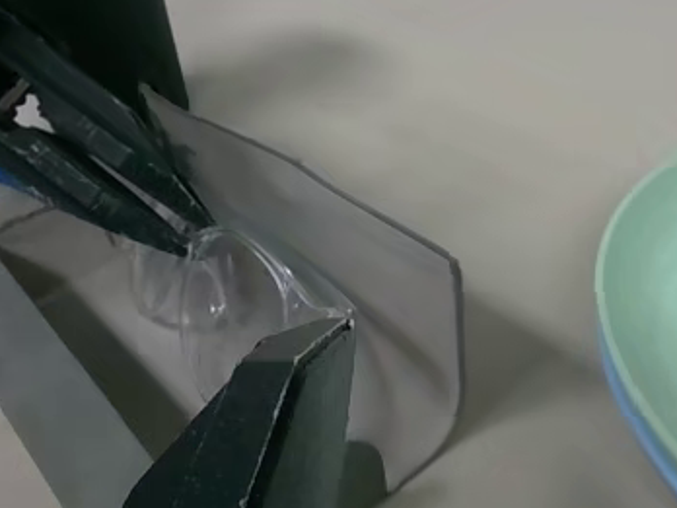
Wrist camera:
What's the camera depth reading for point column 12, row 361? Somewhere near 19.4cm.
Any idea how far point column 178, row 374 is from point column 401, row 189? Estimated: 10.7cm.
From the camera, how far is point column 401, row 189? The depth is 27.7cm.
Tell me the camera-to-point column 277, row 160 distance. 19.0cm, roughly.
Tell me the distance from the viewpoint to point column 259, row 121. About 33.6cm from the camera.
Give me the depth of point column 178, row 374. It's 21.5cm away.
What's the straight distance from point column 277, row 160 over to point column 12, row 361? About 8.0cm apart.
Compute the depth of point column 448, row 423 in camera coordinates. Looks like 18.4cm.
